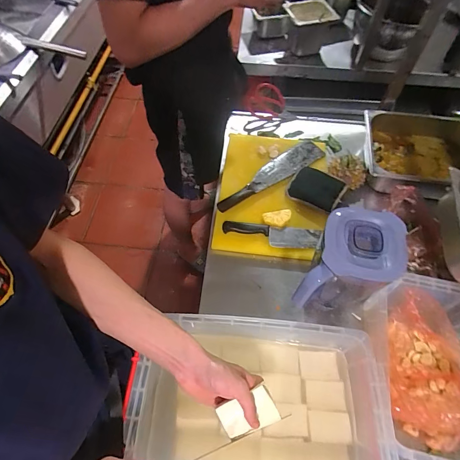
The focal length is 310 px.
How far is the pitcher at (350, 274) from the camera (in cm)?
63.8
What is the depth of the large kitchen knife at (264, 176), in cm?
88.5
